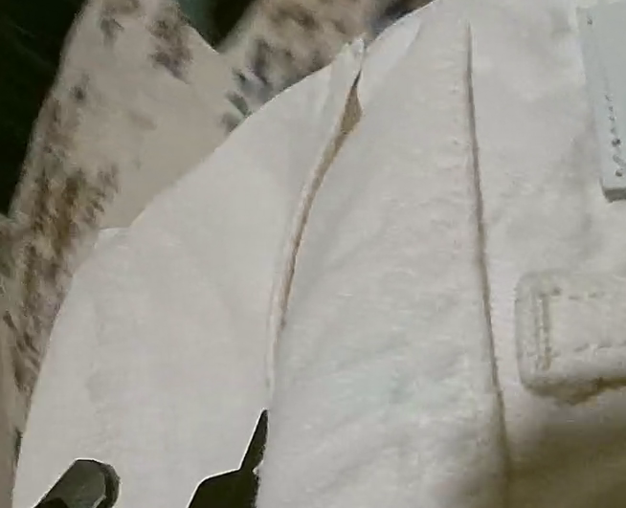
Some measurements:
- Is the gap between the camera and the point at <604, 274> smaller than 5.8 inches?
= yes
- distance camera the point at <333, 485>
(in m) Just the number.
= 0.075
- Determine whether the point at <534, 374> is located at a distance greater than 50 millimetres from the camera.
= yes
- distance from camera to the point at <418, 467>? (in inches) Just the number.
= 2.8
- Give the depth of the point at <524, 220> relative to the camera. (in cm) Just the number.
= 9.0
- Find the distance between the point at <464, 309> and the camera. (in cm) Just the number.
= 8.2
